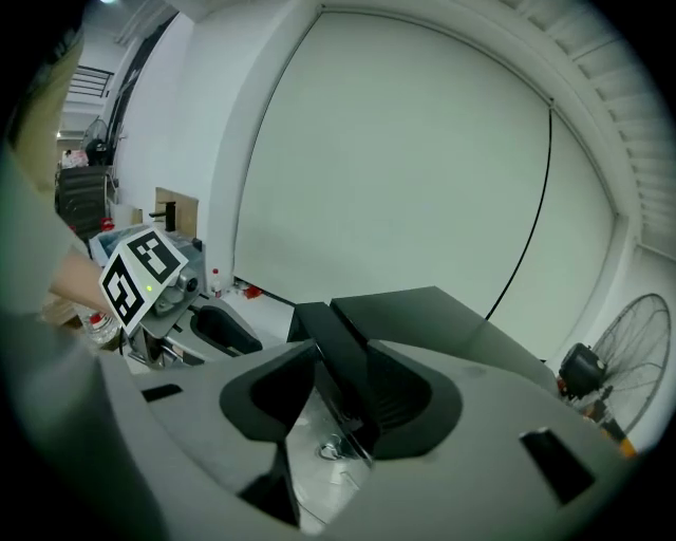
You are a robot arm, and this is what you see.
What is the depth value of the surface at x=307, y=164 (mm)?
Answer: 723 mm
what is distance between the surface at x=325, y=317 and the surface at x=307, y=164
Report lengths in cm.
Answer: 81.3 cm
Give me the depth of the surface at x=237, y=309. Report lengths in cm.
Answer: 91.6 cm
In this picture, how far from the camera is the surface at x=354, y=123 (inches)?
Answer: 24.8 in
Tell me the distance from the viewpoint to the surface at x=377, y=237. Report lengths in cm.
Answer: 78.0 cm
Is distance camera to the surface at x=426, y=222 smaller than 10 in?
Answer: No
